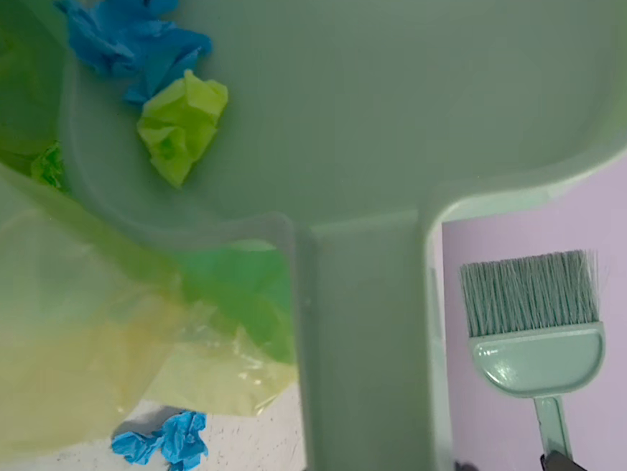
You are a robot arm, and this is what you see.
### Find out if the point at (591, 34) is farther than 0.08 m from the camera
yes

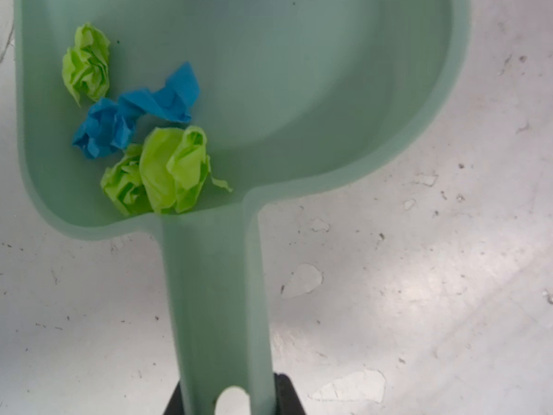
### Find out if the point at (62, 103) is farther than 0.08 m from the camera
yes

